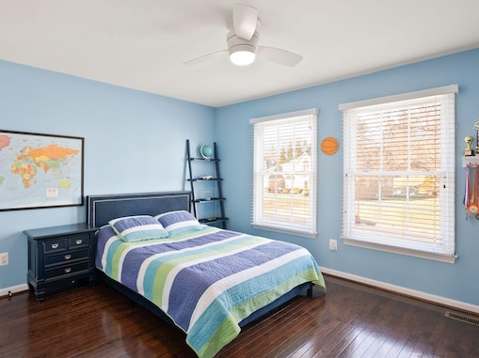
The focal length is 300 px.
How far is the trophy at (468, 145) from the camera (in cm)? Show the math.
Edge pixels: (469, 135), (468, 156)
True span ≈ 19.1 cm
Apparent span = √((469 - 468)² + (156 - 135)²) = 21 px
Depth = focal length × true span / apparent span = 300 × 19.1 / 21 = 272.9 cm
